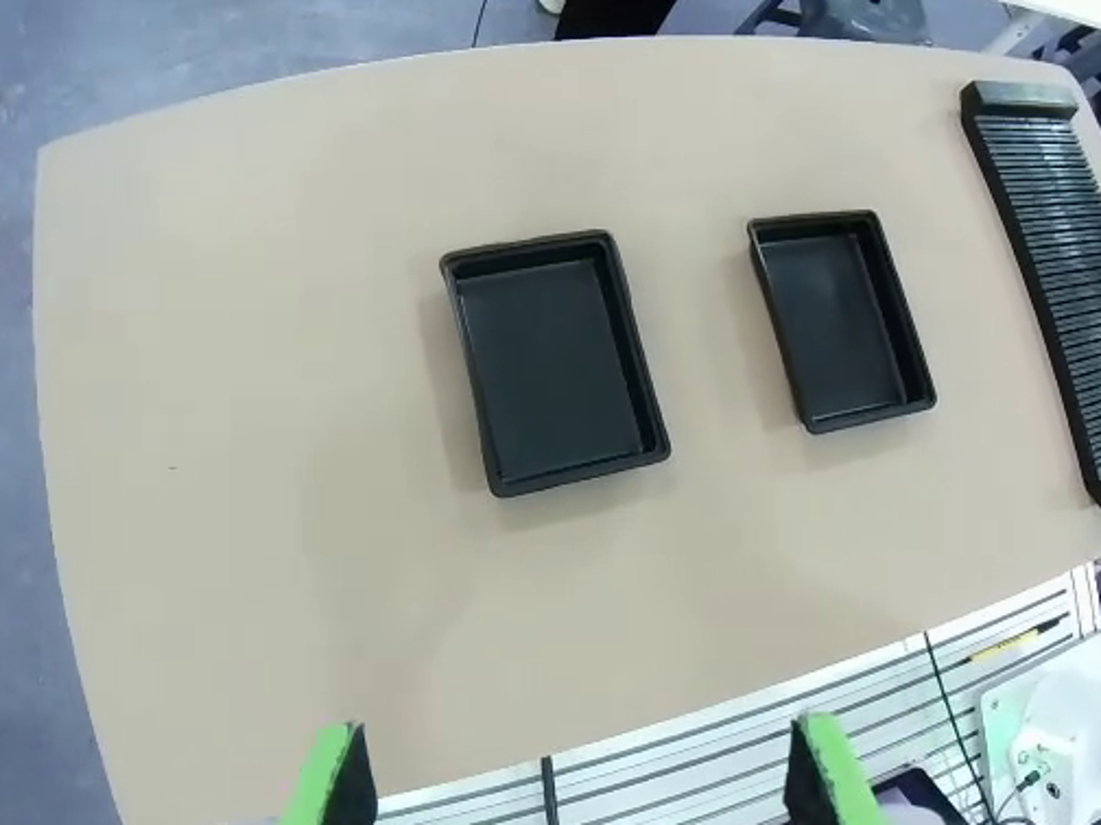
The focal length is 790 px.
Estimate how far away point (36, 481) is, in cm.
127.8
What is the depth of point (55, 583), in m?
1.273
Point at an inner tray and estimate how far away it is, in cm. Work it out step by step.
Location: (551, 348)
Opposite edges: (529, 243), (582, 479)
Span in the image = √((582 − 529)² + (479 − 243)²) = 242 px
Physical span ≈ 18.9 cm
Distance = focal length × physical span / span in the image = 790 × 18.9 / 242 = 61.7 cm
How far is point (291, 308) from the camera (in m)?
0.569
